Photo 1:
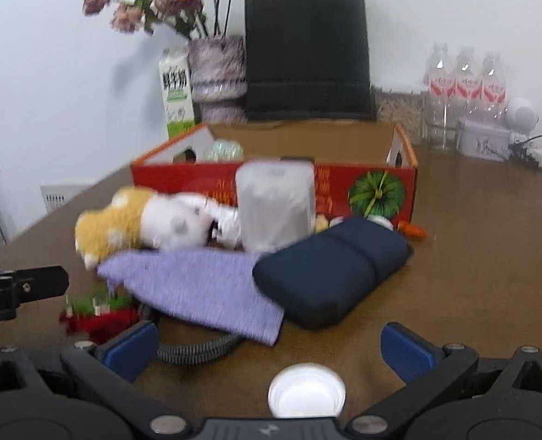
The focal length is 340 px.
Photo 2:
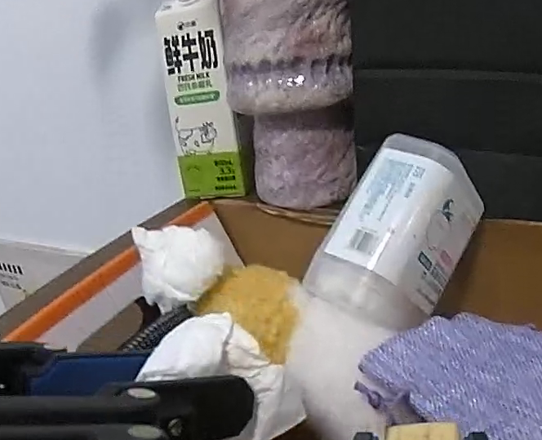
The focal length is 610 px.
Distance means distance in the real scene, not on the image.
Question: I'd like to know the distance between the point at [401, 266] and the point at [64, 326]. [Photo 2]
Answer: Roughly 0.170 m

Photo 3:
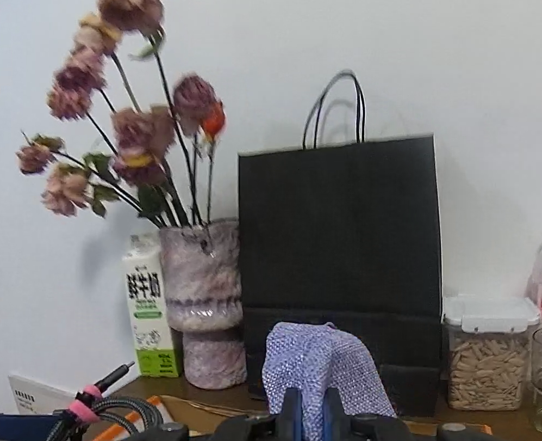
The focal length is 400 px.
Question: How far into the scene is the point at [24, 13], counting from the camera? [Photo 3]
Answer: Roughly 0.898 m

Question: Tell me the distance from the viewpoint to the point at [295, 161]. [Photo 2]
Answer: Roughly 0.551 m

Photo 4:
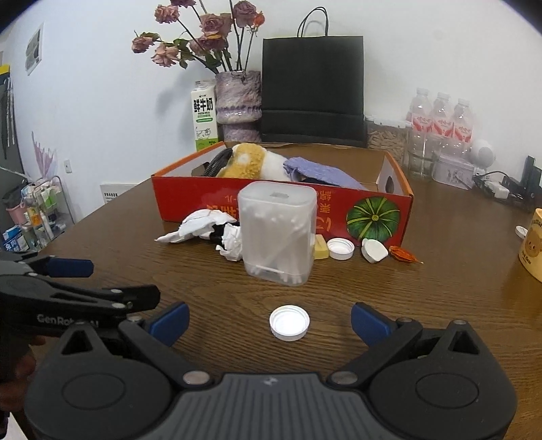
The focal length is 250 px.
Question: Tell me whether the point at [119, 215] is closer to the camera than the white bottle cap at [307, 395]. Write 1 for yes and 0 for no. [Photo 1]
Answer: 0

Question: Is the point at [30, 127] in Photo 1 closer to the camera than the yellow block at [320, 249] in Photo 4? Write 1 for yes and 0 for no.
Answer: 0

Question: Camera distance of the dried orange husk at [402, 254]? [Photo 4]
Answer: Roughly 0.249 m

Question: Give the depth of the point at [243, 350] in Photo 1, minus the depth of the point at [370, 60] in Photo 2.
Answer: -0.252 m

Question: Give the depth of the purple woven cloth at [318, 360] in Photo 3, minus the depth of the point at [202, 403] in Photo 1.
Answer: -0.034 m

